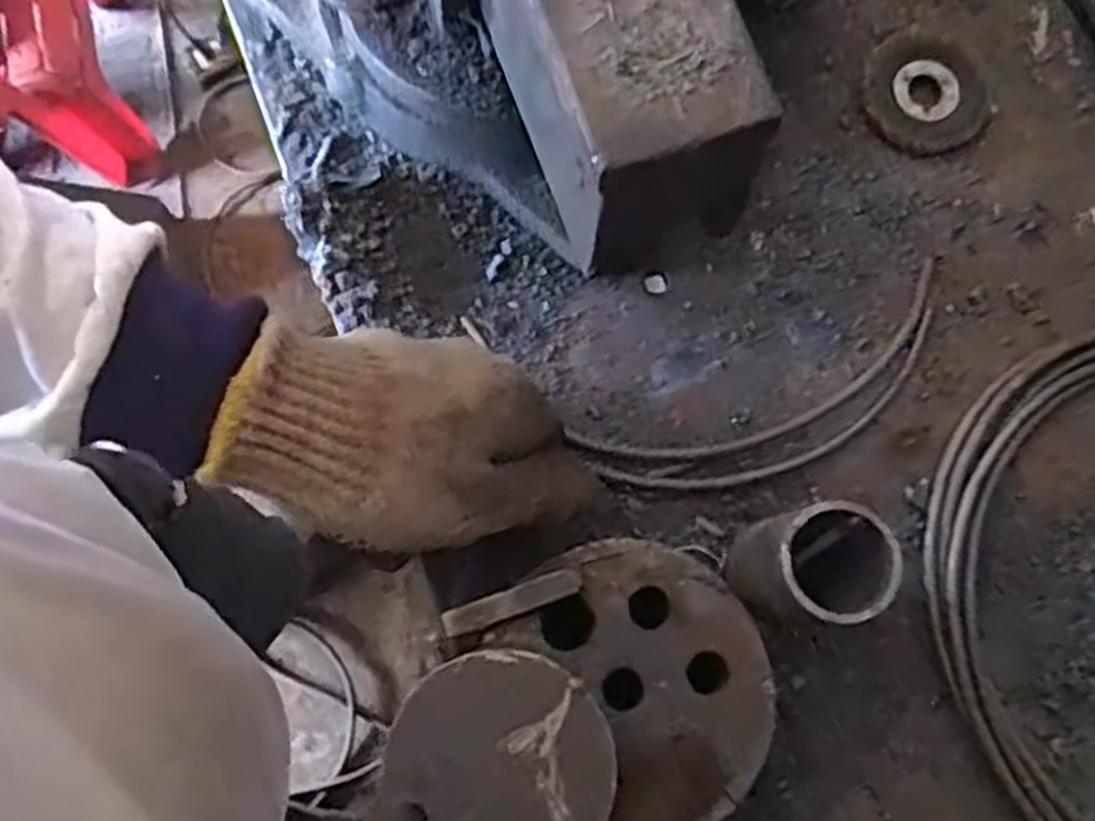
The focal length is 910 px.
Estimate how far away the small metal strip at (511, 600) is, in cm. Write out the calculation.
Endpoints: (443, 628), (581, 577)
Actual span ~ 5.2 cm
Span in the image = sqrt((581 - 443)**2 + (628 - 577)**2) = 147 px
Depth = focal length * actual span / span in the image = 910 * 5.2 / 147 = 32.2 cm
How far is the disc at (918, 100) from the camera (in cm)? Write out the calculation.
Endpoints: (861, 92), (987, 92)
Actual span ~ 6.0 cm
Span in the image = 987 - 861 = 126 px
Depth = focal length * actual span / span in the image = 910 * 6.0 / 126 = 43.3 cm
